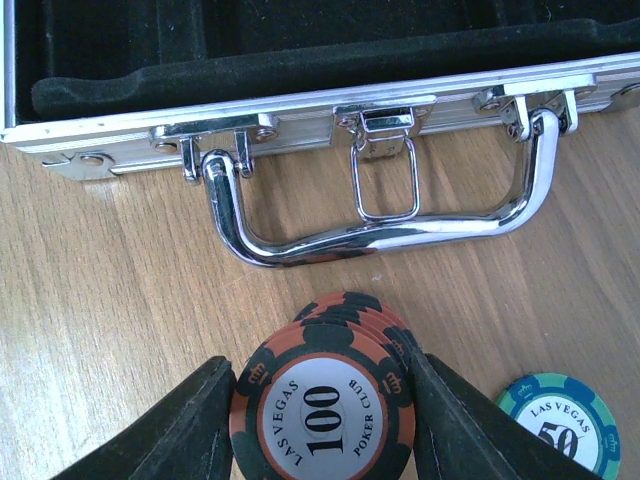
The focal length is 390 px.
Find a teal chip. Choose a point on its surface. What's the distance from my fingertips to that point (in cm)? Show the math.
Where the fingertips would meet: pixel (323, 376), depth ≈ 9.6 cm
Teal chip: pixel (554, 405), depth ≈ 12.0 cm
Ahead = object depth - fingertip depth = 12.0 - 9.6 = 2.4 cm
Right of the fingertips ≈ 7.2 cm
Down from the fingertips ≈ 1.8 cm
Total distance = √(ahead² + right² + down²) = √(2.4² + 7.2² + 1.8²) = 7.8 cm
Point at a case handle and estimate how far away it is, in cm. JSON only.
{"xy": [372, 237], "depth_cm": 12.1}
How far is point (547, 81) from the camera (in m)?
0.11
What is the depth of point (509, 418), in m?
0.06
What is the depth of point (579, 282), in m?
0.13
